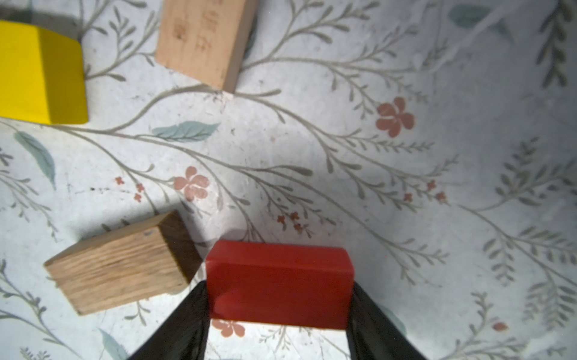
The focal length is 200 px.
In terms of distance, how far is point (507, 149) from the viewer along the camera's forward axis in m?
0.080

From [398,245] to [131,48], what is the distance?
13.6 centimetres

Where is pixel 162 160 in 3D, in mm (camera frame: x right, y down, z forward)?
(-51, -7, 89)

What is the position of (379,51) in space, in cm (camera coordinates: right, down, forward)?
(3.7, -4.3, 7.4)

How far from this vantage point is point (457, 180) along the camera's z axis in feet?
0.275

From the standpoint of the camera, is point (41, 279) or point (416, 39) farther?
point (41, 279)

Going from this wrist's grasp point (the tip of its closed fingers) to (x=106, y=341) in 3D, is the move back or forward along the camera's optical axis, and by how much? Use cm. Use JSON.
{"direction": "forward", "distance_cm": 2.2}

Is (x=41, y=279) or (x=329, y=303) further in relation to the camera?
(x=41, y=279)

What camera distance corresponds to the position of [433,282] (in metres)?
0.096

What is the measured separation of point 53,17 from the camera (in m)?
0.078

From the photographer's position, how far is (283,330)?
4.24 inches

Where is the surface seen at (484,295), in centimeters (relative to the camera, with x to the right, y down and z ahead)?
(9.7, 5.2, 9.6)

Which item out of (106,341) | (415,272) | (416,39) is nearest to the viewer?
(416,39)

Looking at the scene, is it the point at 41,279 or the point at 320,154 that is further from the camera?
the point at 41,279

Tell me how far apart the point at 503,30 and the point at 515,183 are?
0.055 meters

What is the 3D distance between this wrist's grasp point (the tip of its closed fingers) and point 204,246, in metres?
0.042

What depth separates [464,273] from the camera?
0.307 ft

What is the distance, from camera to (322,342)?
0.108 meters

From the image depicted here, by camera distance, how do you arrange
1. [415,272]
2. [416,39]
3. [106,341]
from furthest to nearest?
1. [106,341]
2. [415,272]
3. [416,39]

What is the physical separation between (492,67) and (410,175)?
0.146 ft

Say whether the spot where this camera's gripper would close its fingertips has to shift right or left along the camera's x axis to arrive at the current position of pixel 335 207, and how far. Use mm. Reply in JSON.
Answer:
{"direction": "right", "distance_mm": 24}

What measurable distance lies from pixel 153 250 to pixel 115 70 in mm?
69

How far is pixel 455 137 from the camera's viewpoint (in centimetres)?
8.0

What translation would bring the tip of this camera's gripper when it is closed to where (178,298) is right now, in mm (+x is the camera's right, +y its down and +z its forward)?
(-54, 9, 11)

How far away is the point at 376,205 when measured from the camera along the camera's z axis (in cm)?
8.8

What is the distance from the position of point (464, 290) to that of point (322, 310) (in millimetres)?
71

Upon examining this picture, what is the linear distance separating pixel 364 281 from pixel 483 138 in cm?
7.5
